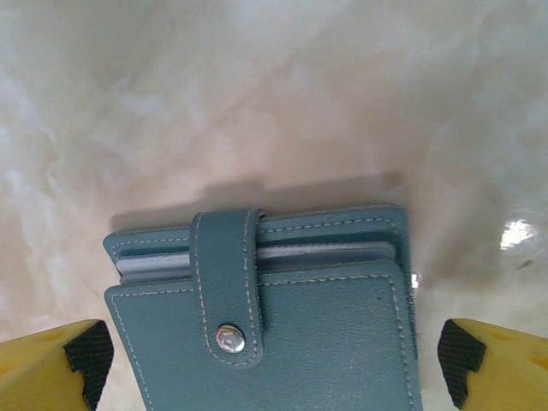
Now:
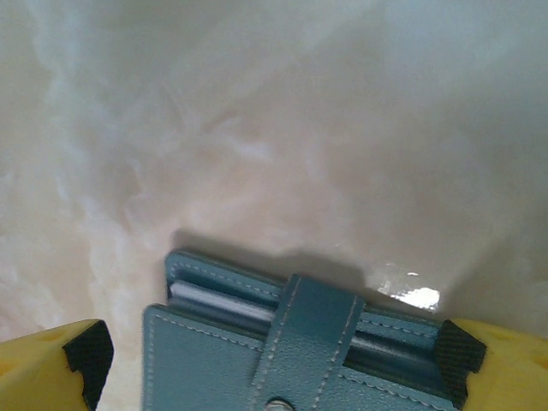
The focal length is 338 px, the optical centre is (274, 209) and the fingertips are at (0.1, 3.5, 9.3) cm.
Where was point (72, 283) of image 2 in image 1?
[11, 261]
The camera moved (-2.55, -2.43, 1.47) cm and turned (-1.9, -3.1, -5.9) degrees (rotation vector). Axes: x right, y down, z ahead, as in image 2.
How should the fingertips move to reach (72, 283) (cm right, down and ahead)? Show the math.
In image 1: (11, 261)
Lens distortion: small
Without the rotation = (11, 261) rotated by (1.9, 3.1, 5.9) degrees = (37, 223)
Parallax in y = 223 - 283 = -60 px
Pixels from centre = 223 - 209 = 14 px
Depth = (focal length * move down - pixels from centre * move ahead) / parallax = (338 * (-2.43) - 14 * 1.47) / (-60) = (-821.34 - 20.58) / (-60) = -841.92 / (-60) = 14.0 cm
Right of the camera = (x - centre x) * depth / focal length = (72 - 274) * 14.0 / 338 = -8.4 cm
Down from the camera = (y - centre y) * depth / focal length = (283 - 209) * 14.0 / 338 = 3.1 cm
From the fingertips = (right, down, depth) - fingertips = (-8.4, 3.1, 14.0) - (0.1, 3.5, 9.3) = (-8.5, -0.4, 4.7) cm
If I closed now, would that point be between the fingertips? no
